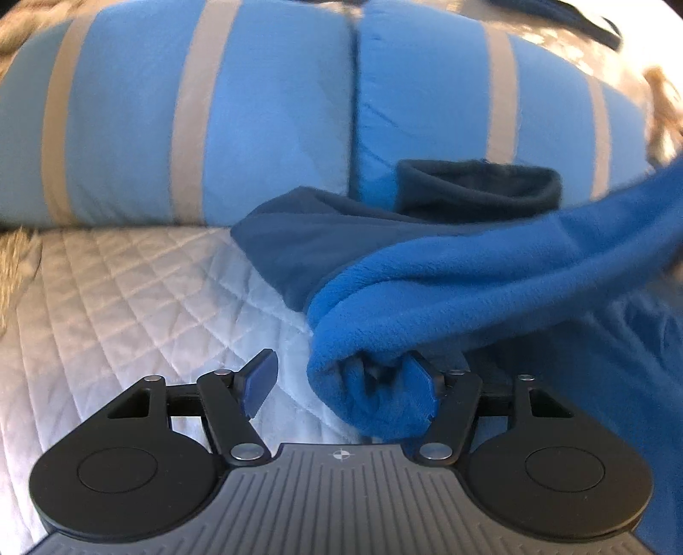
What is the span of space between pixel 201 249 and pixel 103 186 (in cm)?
15.8

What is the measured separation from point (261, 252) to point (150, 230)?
219 millimetres

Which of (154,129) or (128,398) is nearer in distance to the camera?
(128,398)

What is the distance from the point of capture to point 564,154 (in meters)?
0.344

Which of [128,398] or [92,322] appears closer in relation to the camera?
[128,398]

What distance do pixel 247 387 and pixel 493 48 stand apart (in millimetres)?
478

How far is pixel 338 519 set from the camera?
0.043 metres

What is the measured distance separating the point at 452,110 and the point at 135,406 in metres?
0.412

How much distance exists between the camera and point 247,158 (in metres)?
0.315

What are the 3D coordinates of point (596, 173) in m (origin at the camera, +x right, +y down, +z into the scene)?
(0.398, -0.181, 0.352)

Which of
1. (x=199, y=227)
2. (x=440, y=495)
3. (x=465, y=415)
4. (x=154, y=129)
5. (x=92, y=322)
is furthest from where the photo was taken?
(x=199, y=227)

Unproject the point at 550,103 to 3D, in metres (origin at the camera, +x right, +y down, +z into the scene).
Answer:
(0.298, -0.265, 0.322)

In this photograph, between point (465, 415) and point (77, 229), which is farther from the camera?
point (77, 229)

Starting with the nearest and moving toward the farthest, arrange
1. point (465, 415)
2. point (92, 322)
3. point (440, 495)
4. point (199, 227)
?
point (440, 495)
point (465, 415)
point (92, 322)
point (199, 227)

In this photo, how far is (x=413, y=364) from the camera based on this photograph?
11.4 centimetres

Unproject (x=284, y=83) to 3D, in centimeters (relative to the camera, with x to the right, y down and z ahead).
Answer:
(-6.5, -23.5, 30.4)

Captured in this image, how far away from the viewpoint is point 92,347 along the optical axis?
0.194 metres

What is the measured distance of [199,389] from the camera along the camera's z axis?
87 millimetres

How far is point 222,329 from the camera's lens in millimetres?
230

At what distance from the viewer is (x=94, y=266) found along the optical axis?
0.271m

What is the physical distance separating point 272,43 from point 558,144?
404 mm

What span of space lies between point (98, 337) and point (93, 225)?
20.8 cm

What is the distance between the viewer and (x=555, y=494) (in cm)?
4.3
